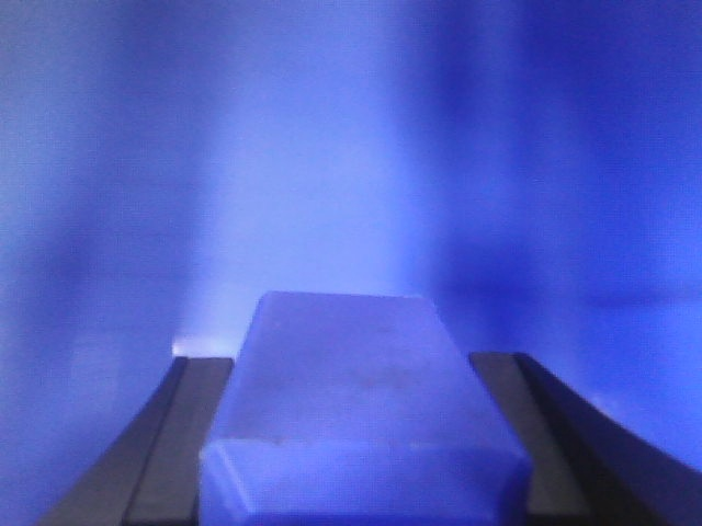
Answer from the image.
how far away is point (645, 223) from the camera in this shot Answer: 12.7 inches.
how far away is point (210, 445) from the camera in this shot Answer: 2.7 inches.
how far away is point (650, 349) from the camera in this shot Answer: 12.1 inches.
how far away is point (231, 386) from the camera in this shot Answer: 3.3 inches.
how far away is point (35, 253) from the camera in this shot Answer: 11.9 inches.
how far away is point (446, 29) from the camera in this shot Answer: 14.0 inches.
